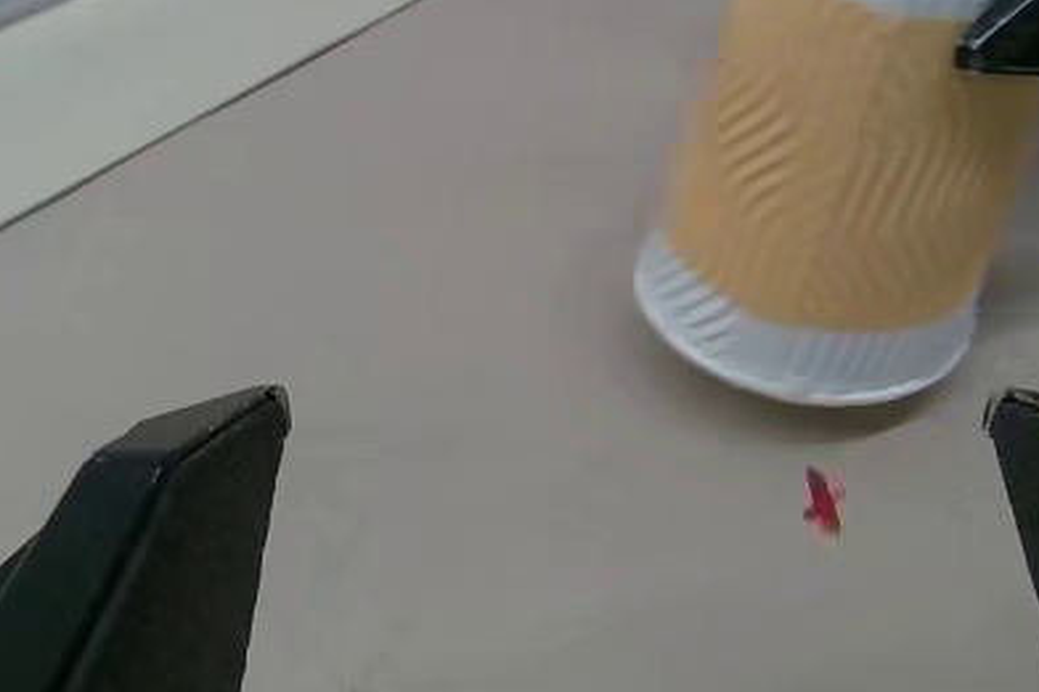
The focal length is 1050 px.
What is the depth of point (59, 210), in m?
0.289
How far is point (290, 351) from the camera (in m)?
0.246
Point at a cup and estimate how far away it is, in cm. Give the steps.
Location: (846, 168)
Edges: (711, 83), (1015, 184)
Size in the image = √((1015 − 711)² + (184 − 83)²) = 320 px
Physical size ≈ 6.0 cm
Distance = focal length × physical size / size in the image = 1050 × 6.0 / 320 = 19.7 cm
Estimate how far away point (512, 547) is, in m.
0.205
